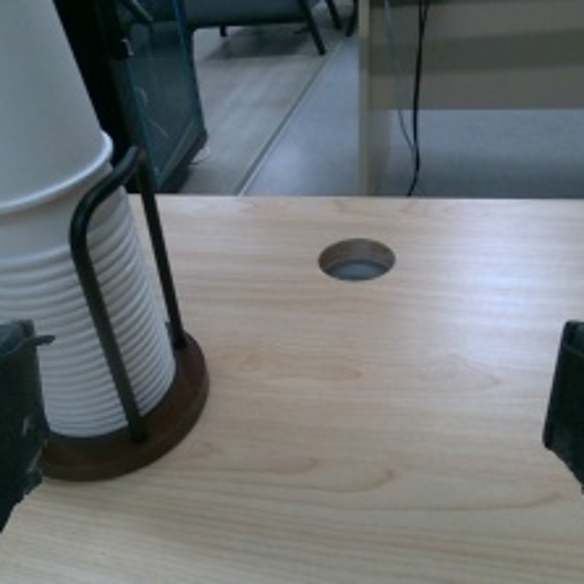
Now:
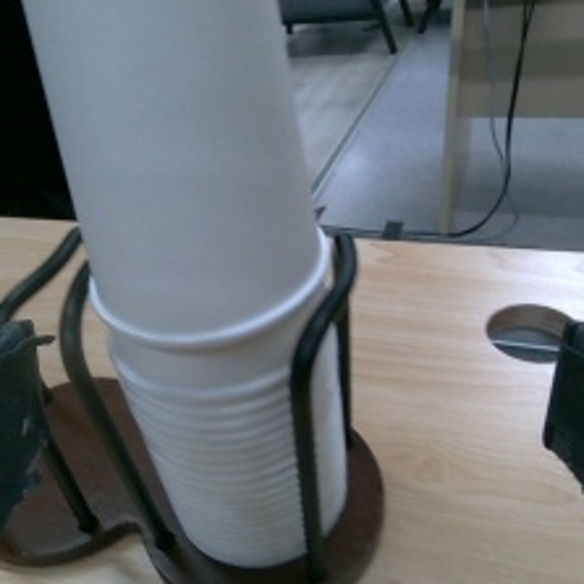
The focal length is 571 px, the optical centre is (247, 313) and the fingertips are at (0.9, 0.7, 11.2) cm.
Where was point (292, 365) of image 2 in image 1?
[70, 232]
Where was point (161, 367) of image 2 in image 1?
out of view
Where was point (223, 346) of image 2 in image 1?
[19, 213]
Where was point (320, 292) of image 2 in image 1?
[98, 176]
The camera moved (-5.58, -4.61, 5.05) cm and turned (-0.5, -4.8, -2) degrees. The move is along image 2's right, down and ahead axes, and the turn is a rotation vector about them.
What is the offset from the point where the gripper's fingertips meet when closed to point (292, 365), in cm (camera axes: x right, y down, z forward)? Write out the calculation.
Same point in image 1: (70, 232)
Lens distortion: small
Without the rotation = (70, 232) rotated by (0.5, 4.8, 2) degrees = (124, 224)
Disparity in x = 124 - 292 = -168 px
Pixels from centre = 124 - 247 = -123 px
Depth = (focal length * move right - pixels from centre * move ahead) / disparity = (571 * (-5.58) - (-123) * 5.05) / (-168) = (-3186.18 - (-621.15)) / (-168) = -2565.03 / (-168) = 15.3 cm
Right of the camera = (x - centre x) * depth / focal length = (292 - 247) * 15.3 / 571 = 1.2 cm
Down from the camera = (y - centre y) * depth / focal length = (365 - 313) * 15.3 / 571 = 1.4 cm
Offset = (right, down, depth) - fingertips = (1.2, 1.4, 15.3) - (0.9, 0.7, 11.2) = (0.3, 0.7, 4.1) cm
Between the fingers? no
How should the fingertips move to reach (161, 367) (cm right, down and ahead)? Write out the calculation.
Same point in image 1: out of view, so can't triangulate
Estimated depth: about 16.4 cm
Right of the camera = (x - centre x) * depth / focal length = (161 - 247) * 16.4 / 571 = -2.5 cm
Down from the camera = (y - centre y) * depth / focal length = (367 - 313) * 16.4 / 571 = 1.6 cm
Offset = (right, down, depth) - fingertips = (-2.5, 1.6, 16.4) - (0.9, 0.7, 11.2) = (-3.4, 0.9, 5.2) cm
Between the fingers? no
